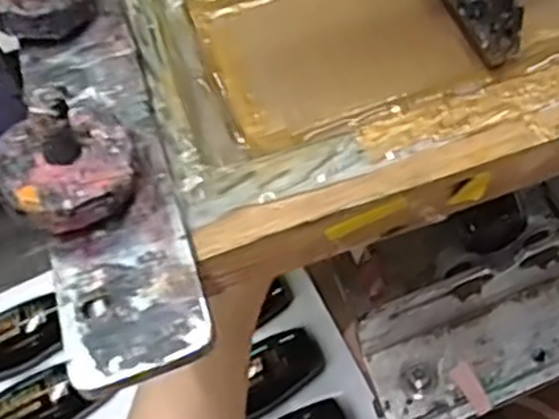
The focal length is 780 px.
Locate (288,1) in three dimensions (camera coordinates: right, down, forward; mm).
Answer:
(4, -76, 283)

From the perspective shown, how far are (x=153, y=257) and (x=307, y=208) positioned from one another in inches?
1.57

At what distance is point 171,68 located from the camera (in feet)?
0.803

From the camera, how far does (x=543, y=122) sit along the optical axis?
0.208m

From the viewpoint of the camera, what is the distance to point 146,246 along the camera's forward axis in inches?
7.91

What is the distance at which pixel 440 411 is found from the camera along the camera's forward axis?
33.4cm

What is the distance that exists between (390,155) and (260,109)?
61 millimetres

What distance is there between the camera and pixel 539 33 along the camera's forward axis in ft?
0.841

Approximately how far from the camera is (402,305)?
0.330m

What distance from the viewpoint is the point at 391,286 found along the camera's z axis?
374mm

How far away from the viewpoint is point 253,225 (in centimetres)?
20.6

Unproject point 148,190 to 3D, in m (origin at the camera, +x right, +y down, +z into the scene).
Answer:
(-0.032, -0.005, 0.210)

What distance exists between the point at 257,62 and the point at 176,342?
11.6cm

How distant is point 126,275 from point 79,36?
86 mm

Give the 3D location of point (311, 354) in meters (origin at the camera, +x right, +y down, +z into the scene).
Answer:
(0.022, 0.085, 0.473)

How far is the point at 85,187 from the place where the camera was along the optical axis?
0.196m
